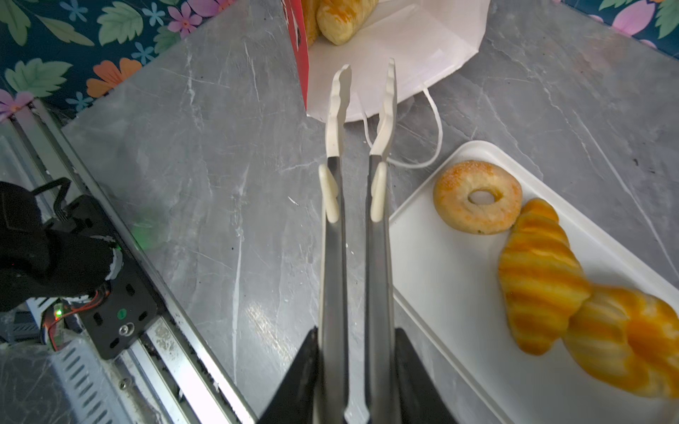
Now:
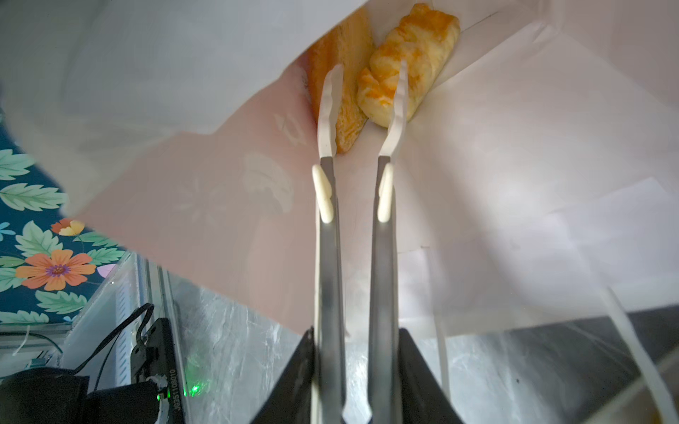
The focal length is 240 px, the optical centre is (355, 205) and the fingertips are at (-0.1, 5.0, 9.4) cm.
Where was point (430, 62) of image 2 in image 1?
[362, 8]
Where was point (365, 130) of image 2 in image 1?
[318, 41]
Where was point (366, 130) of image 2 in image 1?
[319, 42]
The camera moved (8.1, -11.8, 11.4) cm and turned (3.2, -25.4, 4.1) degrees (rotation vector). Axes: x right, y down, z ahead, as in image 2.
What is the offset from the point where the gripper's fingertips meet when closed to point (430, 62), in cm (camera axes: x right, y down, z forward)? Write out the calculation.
In image 1: (362, 8)
Lens distortion: small, but non-square pixels can throw off triangulation
Depth ~ 20.8 cm
Right of the camera ~ 6.5 cm
Down from the camera ~ -11.6 cm
Offset = (right, down, depth) - fingertips = (6.5, -11.6, 20.8) - (-0.1, 5.0, 9.4) = (6.6, -16.6, 11.4) cm
Would the fingertips close on that exact spot? no
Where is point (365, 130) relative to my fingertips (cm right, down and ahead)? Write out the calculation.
In image 1: (318, 41)
Lens distortion: small, but non-square pixels can throw off triangulation
Depth ~ 25.0 cm
Right of the camera ~ 1.0 cm
Down from the camera ~ -7.3 cm
Offset = (right, down, depth) - fingertips = (1.0, -7.3, 25.0) - (-0.1, 5.0, 9.4) = (1.1, -12.3, 15.6) cm
Would the fingertips close on that exact spot? no
